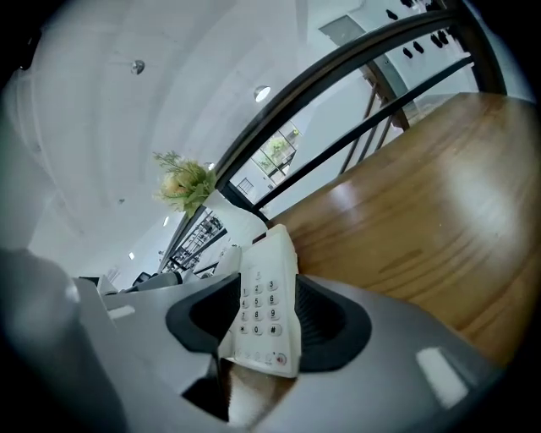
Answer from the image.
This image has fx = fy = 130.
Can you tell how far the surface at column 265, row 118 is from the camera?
38.6 cm

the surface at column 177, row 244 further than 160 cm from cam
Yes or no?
No

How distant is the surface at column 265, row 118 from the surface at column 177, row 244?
134.5 cm

